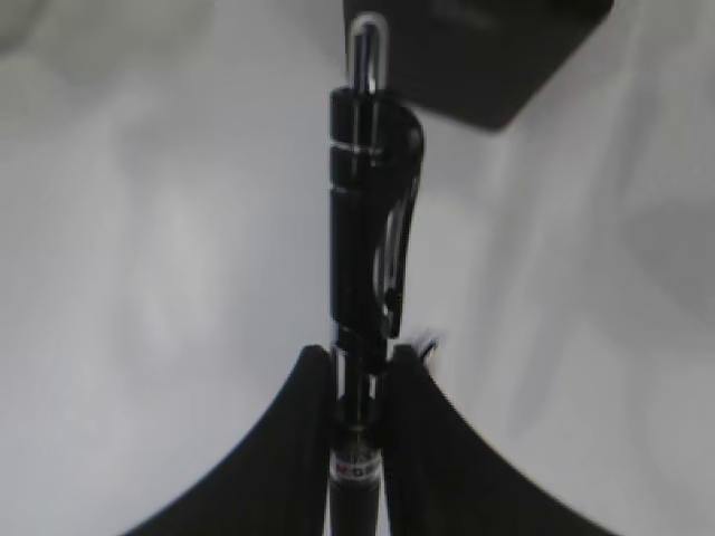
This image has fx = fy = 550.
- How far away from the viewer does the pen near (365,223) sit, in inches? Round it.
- 3 in.
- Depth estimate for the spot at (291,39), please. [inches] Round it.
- 10 in.
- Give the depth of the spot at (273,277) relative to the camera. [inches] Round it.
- 10 in.
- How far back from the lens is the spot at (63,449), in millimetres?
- 243 mm.
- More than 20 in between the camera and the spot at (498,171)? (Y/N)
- N.
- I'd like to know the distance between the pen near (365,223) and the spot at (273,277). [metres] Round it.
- 0.17 m.
